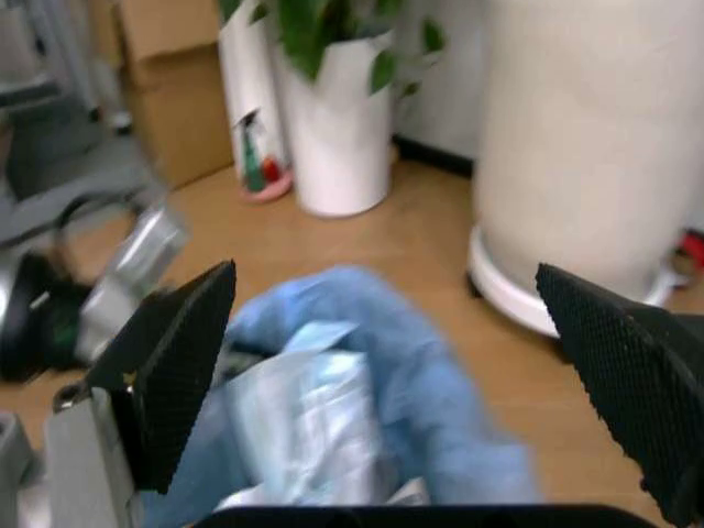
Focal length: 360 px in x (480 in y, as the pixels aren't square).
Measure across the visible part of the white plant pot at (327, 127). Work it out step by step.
True size: about 34.0 cm
Edge pixels: (287, 132), (389, 122)
Apparent size = sqrt((389 - 287)^2 + (132 - 122)^2) = 102 px
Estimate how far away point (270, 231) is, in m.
1.21
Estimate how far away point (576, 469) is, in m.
0.59
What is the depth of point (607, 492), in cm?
56.2
